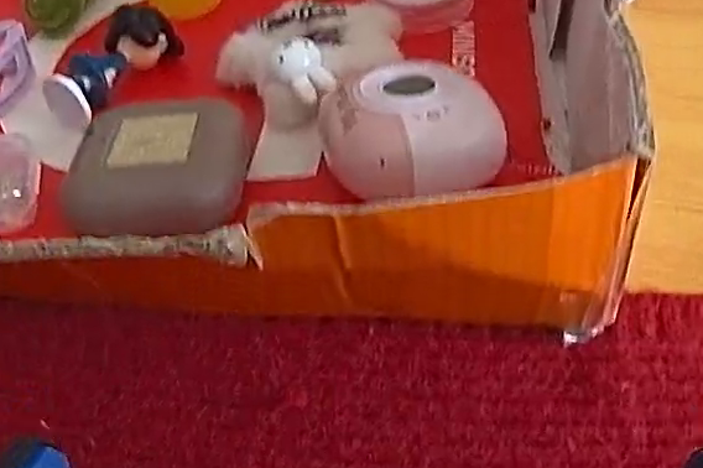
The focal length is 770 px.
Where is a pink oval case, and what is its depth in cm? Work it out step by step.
Position in the image: (415, 130)
Edges: (325, 137), (503, 120)
Size in pixels = √((503 - 325)² + (137 - 120)²) = 179 px
Actual size ≈ 4.4 cm
Depth = focal length · actual size / size in pixels = 770 · 4.4 / 179 = 18.9 cm
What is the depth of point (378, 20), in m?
0.246
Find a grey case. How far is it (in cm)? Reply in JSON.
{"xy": [157, 167], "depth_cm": 18.8}
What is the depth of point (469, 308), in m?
0.169
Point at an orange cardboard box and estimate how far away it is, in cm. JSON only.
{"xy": [439, 254], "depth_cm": 15.1}
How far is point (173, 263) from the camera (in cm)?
16.1
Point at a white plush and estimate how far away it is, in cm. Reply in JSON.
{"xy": [285, 62], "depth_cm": 21.7}
